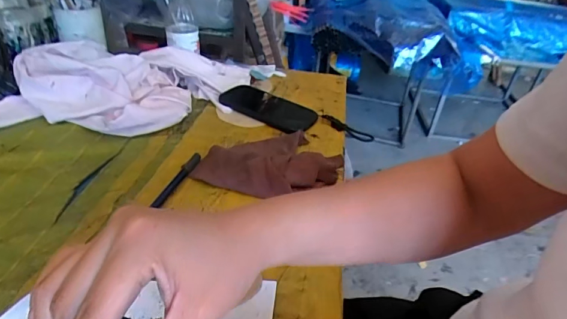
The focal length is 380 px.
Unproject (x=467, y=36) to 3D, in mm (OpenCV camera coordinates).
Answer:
(809, -538, 1687)

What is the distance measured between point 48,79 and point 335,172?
1.488 feet

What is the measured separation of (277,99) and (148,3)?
0.675m

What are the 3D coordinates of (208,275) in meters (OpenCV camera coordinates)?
(-0.039, 0.060, 0.200)

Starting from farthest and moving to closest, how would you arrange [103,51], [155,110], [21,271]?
[103,51] > [155,110] > [21,271]

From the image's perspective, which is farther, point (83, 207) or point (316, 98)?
point (316, 98)

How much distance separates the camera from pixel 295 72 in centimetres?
78.9

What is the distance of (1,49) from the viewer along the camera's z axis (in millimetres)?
626

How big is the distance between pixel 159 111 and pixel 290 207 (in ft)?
1.286

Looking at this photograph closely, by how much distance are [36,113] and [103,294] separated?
1.631 feet

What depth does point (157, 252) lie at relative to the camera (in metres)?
0.188

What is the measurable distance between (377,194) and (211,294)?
14.9cm

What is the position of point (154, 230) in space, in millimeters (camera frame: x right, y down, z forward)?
(-64, 35, 191)

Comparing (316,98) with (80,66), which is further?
(316,98)

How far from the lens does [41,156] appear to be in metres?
0.505

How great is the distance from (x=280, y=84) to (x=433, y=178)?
48.7cm

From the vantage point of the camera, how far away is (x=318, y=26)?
148.3 centimetres

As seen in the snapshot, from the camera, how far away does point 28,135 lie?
533 mm

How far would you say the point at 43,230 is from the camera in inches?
15.76

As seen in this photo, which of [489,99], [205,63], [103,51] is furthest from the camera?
[489,99]

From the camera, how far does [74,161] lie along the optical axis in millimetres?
504

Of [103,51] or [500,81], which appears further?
[500,81]

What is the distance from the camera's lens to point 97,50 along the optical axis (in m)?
0.637
